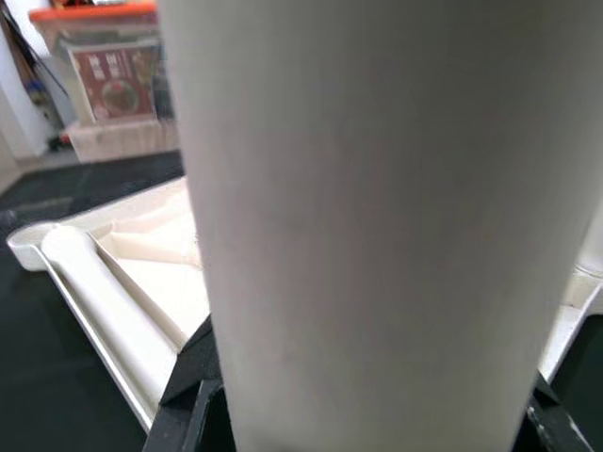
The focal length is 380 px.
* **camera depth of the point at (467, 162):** 0.04m
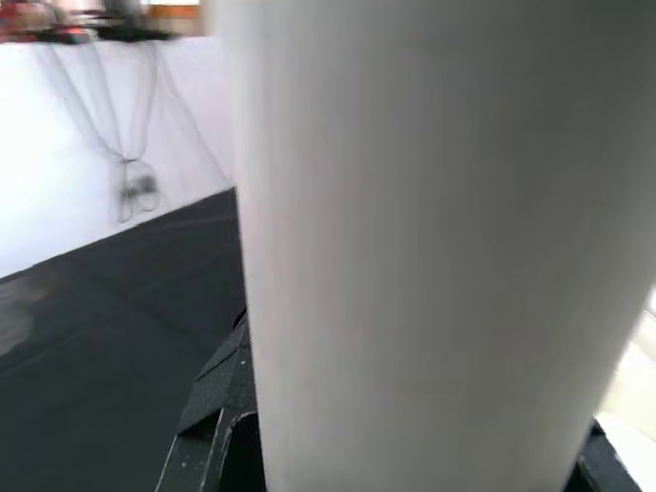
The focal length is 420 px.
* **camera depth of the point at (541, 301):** 0.05m
